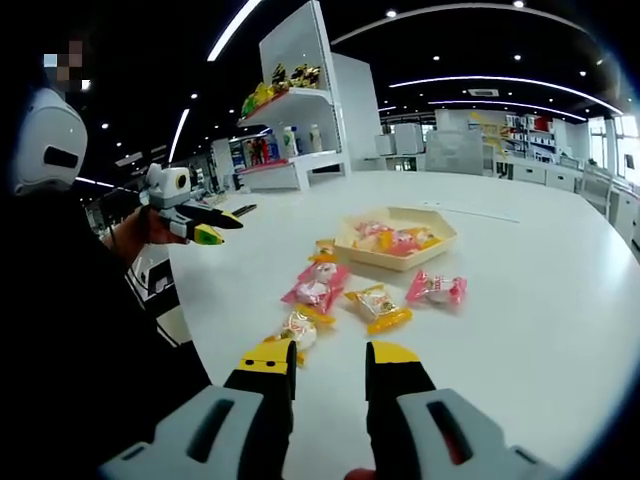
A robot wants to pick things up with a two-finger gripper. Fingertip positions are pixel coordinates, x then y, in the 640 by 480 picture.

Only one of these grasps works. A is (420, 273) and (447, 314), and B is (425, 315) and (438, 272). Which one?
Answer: B

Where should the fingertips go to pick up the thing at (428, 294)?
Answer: [[405, 286], [469, 300]]

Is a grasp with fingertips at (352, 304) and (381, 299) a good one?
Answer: No

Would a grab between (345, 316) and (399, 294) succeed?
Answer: Yes

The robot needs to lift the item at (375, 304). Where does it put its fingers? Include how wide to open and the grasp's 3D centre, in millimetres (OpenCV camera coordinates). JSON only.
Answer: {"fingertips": [[349, 319], [403, 302]], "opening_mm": 64, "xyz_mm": [53, 77, 218]}

